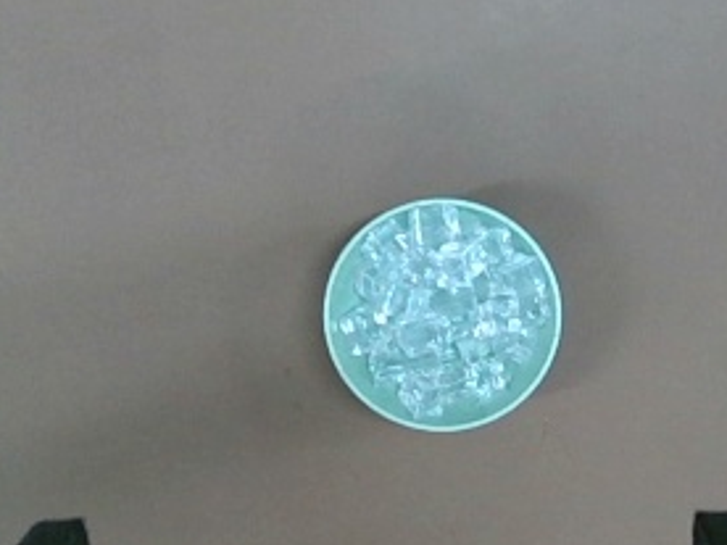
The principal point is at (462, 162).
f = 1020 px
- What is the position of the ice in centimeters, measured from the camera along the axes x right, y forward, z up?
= [-0.9, 58.8, -8.6]
